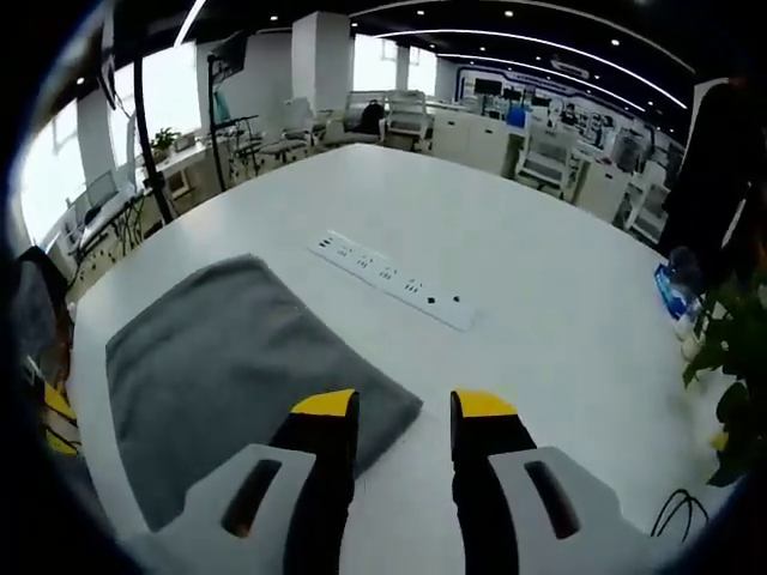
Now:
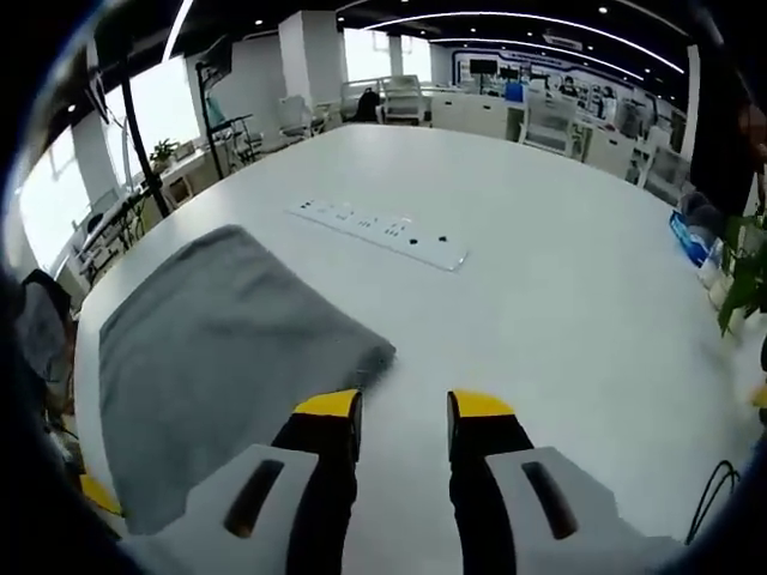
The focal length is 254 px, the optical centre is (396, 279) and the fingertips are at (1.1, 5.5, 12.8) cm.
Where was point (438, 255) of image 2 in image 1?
[452, 315]
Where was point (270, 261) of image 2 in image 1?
[295, 305]
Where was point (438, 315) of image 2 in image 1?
[453, 374]
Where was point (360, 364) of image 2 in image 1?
[390, 424]
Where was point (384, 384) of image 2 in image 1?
[407, 436]
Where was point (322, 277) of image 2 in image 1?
[351, 330]
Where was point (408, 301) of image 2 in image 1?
[428, 360]
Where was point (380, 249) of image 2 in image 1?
[401, 305]
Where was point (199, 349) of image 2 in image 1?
[219, 387]
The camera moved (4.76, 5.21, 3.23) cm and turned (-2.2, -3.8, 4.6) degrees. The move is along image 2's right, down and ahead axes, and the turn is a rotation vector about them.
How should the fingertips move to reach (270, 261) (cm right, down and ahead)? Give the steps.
Same point in image 1: (295, 305)
Lens distortion: too large to triangulate
Depth: about 28.4 cm
Right of the camera: about -15.5 cm
Down from the camera: about -2.2 cm
From the fingertips = (right, down, depth) - fingertips = (-15.5, -2.2, 28.4) - (1.1, 5.5, 12.8) = (-16.6, -7.7, 15.6) cm
Is that point where the fingertips would close? no
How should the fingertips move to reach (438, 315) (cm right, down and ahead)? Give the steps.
Same point in image 1: (453, 374)
Lens distortion: too large to triangulate
Depth: about 21.3 cm
Right of the camera = (x - centre x) * depth / focal length = (438 - 396) * 21.3 / 254 = 3.5 cm
Down from the camera = (y - centre y) * depth / focal length = (315 - 279) * 21.3 / 254 = 3.0 cm
From the fingertips = (right, down, depth) - fingertips = (3.5, 3.0, 21.3) - (1.1, 5.5, 12.8) = (2.4, -2.5, 8.5) cm
Is that point where the fingertips would close? no
